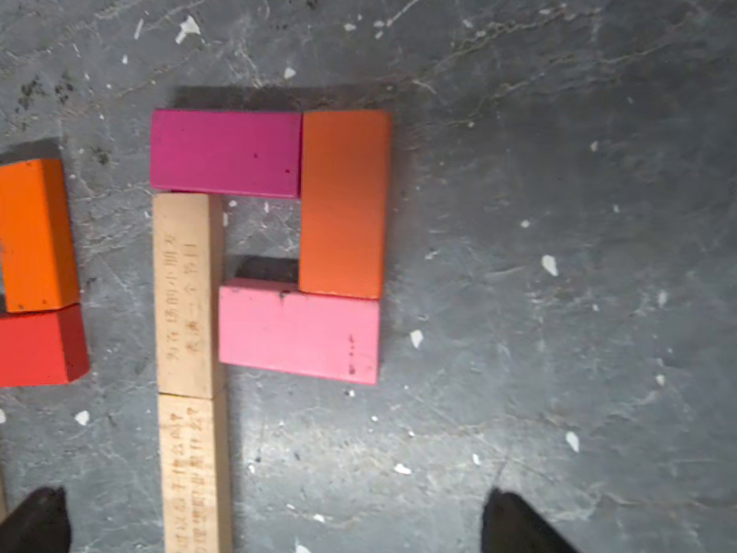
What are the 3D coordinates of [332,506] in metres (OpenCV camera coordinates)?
(-0.017, 0.085, 0.218)

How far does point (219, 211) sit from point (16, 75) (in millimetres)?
116

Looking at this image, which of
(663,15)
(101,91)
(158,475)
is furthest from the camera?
(158,475)

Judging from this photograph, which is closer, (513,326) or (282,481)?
(513,326)

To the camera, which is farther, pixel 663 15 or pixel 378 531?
pixel 378 531

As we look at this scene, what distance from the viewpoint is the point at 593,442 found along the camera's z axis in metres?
0.200

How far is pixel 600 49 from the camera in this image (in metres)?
0.178

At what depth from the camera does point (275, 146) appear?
0.180 m

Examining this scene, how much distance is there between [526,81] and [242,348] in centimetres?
13.5

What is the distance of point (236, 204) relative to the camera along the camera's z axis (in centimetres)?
20.1

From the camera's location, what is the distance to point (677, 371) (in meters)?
0.193

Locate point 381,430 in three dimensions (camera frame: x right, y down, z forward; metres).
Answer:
(0.002, 0.055, 0.210)

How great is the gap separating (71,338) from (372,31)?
0.572 ft

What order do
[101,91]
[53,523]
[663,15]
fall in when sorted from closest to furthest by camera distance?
[53,523] < [663,15] < [101,91]

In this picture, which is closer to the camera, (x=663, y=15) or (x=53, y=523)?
(x=53, y=523)

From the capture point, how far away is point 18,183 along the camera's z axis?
0.197 meters

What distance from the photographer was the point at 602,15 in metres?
0.176

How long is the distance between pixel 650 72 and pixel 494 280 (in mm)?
79

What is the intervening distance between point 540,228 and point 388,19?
0.087 metres

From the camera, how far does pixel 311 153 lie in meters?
0.179

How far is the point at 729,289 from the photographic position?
18.7 centimetres

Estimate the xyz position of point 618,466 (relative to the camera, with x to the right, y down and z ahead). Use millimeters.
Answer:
(82, 59, 200)

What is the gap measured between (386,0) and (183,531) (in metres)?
0.212
